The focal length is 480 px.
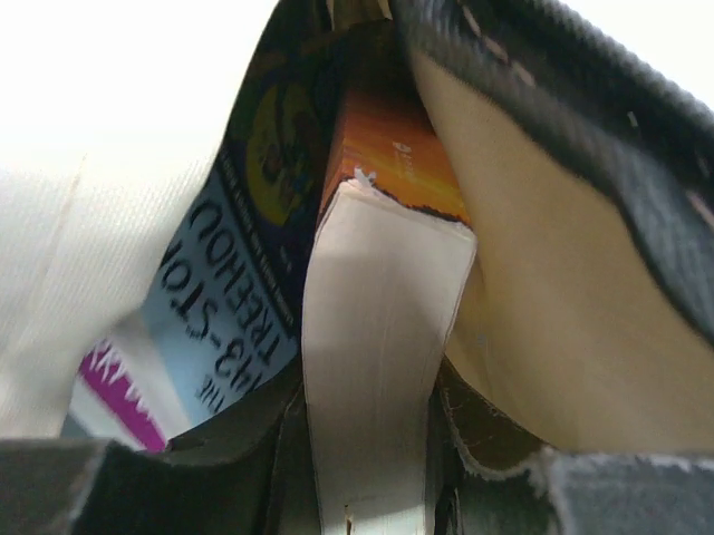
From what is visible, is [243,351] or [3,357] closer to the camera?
[3,357]

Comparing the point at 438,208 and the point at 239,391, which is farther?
the point at 239,391

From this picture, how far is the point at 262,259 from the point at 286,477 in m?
0.13

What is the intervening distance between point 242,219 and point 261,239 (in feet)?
0.05

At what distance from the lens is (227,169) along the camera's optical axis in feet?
0.56

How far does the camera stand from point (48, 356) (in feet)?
0.26

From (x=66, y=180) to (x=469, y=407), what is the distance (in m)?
0.07

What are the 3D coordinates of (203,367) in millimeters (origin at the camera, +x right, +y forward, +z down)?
(-55, 179, 36)

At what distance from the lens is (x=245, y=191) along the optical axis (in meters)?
0.18

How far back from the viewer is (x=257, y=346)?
0.20 metres

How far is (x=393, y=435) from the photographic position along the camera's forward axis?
9.6cm

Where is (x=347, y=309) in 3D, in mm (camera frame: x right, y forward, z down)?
(-1, 81, 7)

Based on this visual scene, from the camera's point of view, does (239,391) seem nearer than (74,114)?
No

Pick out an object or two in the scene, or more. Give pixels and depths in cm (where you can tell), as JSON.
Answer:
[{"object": "black zip band", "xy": [684, 223]}, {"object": "book", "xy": [376, 334], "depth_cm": 8.3}]

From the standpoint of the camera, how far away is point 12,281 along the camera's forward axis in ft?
0.23

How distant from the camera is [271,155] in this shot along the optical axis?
19.0 centimetres

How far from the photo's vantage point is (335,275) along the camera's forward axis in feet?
0.26

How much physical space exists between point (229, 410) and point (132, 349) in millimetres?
84
